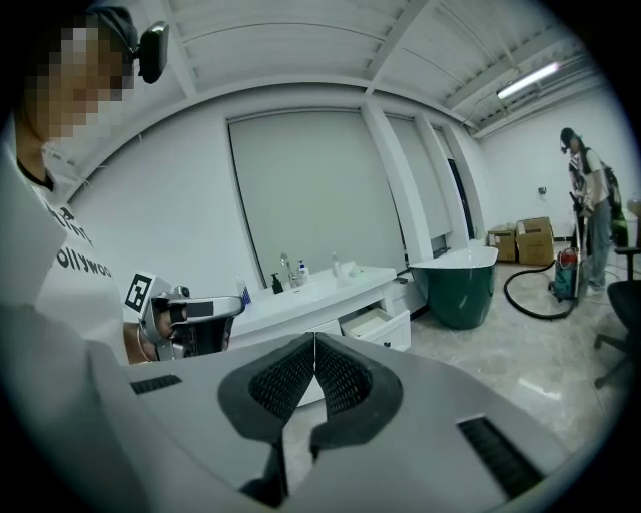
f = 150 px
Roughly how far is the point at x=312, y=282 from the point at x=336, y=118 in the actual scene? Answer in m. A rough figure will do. 1.8 m.
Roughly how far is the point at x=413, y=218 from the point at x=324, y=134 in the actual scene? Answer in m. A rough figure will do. 1.3 m.
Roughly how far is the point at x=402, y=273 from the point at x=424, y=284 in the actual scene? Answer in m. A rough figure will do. 0.5 m.
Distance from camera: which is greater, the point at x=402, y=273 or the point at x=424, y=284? The point at x=402, y=273.
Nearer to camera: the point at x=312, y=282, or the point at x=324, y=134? The point at x=312, y=282.
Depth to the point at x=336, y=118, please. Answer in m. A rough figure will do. 1.4 m.
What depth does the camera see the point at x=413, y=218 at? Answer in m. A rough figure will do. 1.4 m.
